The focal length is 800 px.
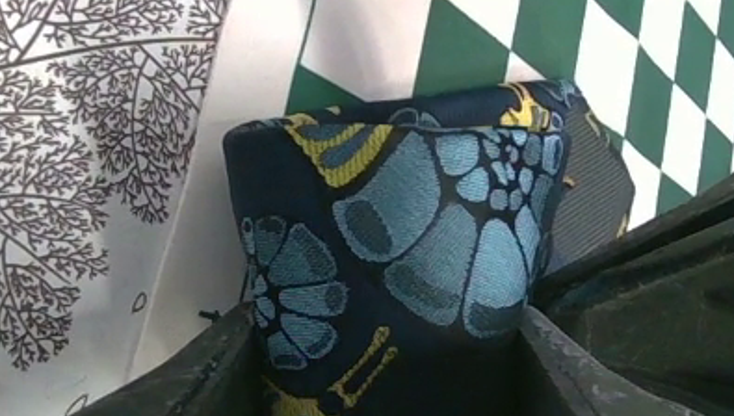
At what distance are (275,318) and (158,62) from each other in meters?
0.06

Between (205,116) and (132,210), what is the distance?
0.02m

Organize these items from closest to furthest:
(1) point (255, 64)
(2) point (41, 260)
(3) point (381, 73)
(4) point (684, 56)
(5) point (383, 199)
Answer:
(5) point (383, 199), (2) point (41, 260), (1) point (255, 64), (3) point (381, 73), (4) point (684, 56)

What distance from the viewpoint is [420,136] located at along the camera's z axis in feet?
0.38

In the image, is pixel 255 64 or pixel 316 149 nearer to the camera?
pixel 316 149

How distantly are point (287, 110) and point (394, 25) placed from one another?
0.04m

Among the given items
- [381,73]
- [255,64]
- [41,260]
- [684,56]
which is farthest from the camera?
[684,56]

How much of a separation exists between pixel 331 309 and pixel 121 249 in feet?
0.16

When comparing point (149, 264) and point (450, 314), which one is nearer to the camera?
point (450, 314)

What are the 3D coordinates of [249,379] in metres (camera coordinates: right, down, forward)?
(-0.018, 0.026, 0.123)

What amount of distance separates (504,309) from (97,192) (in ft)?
0.24

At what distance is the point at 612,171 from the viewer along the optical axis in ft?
0.89

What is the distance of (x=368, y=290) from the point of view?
115mm

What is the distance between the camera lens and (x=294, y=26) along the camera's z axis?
17.2 centimetres

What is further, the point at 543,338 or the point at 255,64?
the point at 255,64

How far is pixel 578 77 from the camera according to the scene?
260 millimetres

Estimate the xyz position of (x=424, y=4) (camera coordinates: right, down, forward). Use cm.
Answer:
(1.5, -5.2, 20.4)

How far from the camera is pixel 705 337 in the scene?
144 mm

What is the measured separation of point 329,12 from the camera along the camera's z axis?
0.18 meters

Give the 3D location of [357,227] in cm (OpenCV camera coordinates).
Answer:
(-0.1, 0.3, 11.5)

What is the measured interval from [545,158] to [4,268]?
90 millimetres

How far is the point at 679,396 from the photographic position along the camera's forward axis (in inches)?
5.95

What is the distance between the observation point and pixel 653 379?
15.2cm
